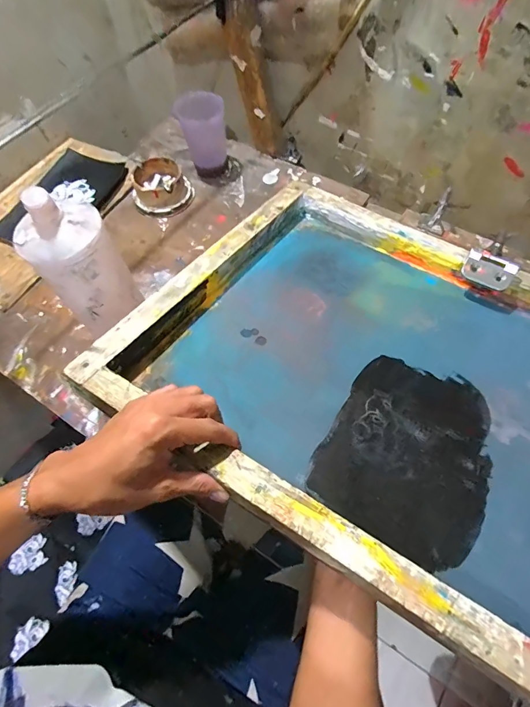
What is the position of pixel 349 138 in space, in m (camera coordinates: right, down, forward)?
(0.142, -0.360, 0.652)

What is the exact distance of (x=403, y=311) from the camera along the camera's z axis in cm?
49.0

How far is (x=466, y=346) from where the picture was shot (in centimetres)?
46.2

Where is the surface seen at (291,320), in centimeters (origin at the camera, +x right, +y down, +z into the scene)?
(3.2, -4.1, 47.7)

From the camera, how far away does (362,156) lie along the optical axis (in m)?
0.650

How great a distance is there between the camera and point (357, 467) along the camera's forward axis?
1.192 ft

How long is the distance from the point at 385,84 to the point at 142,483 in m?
0.611

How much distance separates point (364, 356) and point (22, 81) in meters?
0.751

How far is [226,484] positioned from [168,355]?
0.563ft

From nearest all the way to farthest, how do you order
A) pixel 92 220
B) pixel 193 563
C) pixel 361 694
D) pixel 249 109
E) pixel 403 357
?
pixel 361 694
pixel 92 220
pixel 403 357
pixel 193 563
pixel 249 109

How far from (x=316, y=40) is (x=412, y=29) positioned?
12.8 centimetres

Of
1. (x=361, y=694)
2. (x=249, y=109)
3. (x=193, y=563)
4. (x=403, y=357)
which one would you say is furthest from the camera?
(x=249, y=109)

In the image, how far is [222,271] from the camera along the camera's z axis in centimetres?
48.8

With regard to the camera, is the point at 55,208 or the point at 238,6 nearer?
the point at 55,208

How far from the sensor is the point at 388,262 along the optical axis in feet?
1.853

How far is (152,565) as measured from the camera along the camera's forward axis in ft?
1.599

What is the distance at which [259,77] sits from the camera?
0.615 m

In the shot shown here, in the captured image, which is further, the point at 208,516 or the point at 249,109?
the point at 249,109

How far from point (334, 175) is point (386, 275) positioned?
0.287 m

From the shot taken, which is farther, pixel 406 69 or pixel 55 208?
pixel 406 69

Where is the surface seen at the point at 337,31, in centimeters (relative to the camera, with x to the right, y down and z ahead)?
(9.7, -43.1, 51.9)

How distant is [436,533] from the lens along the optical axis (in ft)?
1.083

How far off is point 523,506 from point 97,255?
0.464 m
